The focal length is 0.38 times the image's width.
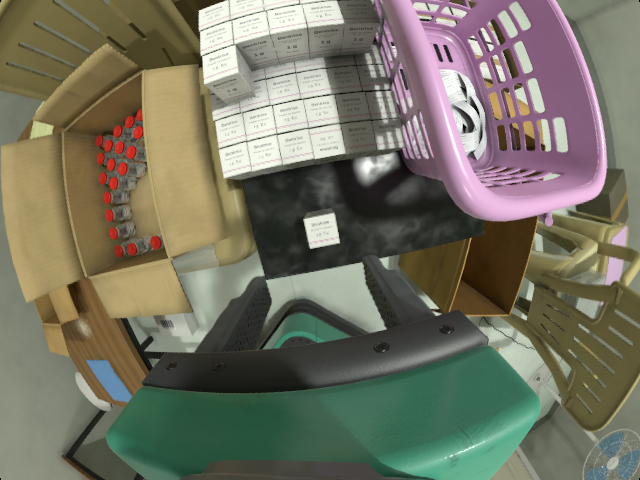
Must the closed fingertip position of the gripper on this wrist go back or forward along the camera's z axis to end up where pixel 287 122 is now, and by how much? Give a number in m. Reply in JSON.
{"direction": "forward", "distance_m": 0.069}

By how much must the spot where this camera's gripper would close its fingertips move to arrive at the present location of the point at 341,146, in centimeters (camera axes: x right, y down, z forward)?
(2.8, -13.8, 7.6)

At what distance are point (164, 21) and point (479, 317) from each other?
1373mm

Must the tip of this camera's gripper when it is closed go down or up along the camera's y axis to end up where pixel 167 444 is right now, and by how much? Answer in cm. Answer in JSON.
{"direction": "down", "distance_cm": 1.6}

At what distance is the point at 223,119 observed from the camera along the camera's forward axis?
24.9cm

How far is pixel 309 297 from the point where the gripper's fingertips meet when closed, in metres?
0.705

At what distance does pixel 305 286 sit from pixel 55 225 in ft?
2.505

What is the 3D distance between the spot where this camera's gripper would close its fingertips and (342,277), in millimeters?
677

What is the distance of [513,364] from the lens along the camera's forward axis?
3.254ft

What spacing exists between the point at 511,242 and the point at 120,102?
91.4 centimetres

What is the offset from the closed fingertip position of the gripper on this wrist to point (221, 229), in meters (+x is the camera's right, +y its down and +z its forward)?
(-0.123, -0.045, 0.108)

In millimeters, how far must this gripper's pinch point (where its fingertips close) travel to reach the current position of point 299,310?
609

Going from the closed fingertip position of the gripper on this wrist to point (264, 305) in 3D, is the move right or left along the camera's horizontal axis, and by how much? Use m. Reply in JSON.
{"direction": "left", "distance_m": 0.037}

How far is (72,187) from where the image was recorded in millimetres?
244

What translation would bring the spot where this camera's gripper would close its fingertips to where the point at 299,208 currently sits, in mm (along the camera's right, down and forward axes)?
(-26, -77, 158)

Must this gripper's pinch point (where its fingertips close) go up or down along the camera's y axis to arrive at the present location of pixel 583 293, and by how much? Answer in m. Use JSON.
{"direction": "down", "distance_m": 0.102}

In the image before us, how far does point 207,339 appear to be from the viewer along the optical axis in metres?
0.100

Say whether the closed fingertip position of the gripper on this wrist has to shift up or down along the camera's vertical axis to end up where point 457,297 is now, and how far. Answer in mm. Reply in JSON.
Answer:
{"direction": "down", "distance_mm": 128}

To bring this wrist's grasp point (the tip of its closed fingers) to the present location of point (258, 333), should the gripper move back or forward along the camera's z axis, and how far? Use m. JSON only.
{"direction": "back", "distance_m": 0.045}

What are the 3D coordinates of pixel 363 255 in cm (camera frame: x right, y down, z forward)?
(6.5, 2.3, 35.7)
